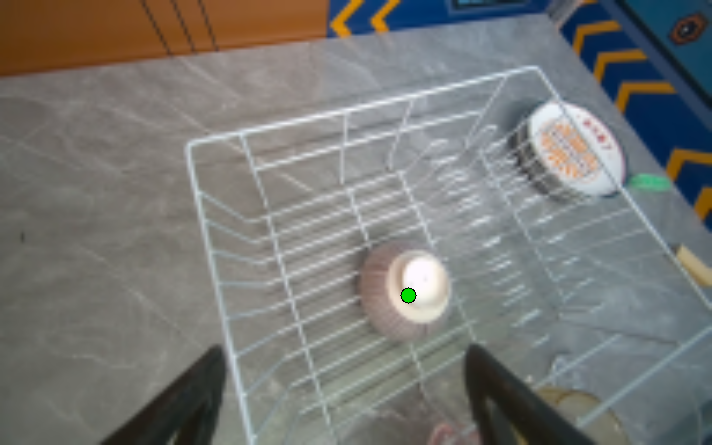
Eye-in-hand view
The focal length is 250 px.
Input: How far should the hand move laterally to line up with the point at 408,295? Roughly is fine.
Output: 6 cm right
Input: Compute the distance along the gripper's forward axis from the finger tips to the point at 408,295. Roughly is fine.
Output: approximately 12 cm
